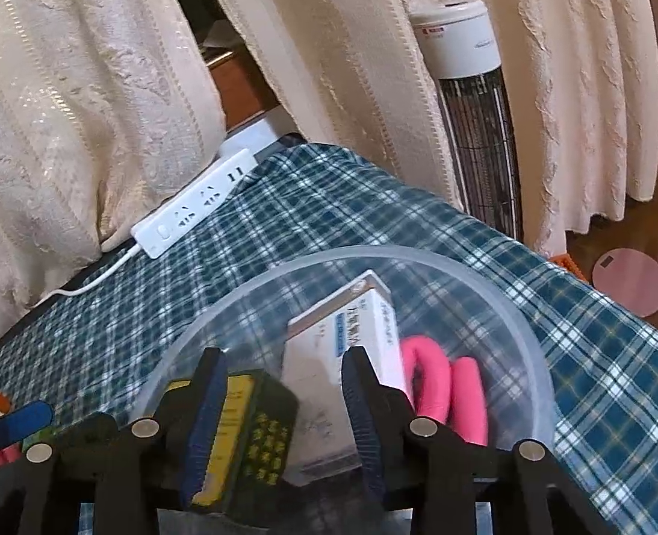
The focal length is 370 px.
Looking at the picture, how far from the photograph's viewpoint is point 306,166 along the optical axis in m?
0.444

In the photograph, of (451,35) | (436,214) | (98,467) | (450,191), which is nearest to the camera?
(98,467)

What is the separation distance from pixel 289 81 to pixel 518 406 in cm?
49.6

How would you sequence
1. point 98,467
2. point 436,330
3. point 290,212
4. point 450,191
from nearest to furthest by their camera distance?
point 98,467 < point 436,330 < point 290,212 < point 450,191

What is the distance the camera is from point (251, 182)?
469 millimetres

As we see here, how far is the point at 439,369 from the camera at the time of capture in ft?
0.560

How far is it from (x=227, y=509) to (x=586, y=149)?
3.708ft

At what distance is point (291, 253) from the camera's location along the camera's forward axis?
0.322 m

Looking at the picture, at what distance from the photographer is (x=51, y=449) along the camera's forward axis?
60 millimetres

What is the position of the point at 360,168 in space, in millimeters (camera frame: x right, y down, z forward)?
(35, -106, 391)

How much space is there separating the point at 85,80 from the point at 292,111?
308mm

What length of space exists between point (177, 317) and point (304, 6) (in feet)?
1.395

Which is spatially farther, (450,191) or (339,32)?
(450,191)

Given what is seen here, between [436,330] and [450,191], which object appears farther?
[450,191]

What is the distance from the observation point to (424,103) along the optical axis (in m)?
0.444

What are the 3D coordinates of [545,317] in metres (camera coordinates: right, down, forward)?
(0.121, 0.028, 0.180)

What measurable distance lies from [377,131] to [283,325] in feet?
1.195

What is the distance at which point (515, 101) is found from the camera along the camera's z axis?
0.654 metres

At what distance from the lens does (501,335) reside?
0.170 metres

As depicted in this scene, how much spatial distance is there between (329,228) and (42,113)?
407mm

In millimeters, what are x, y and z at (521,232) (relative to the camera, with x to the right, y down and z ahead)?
(401, -70, 694)

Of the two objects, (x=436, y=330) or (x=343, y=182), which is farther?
(x=343, y=182)

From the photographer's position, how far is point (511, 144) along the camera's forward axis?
0.560 metres
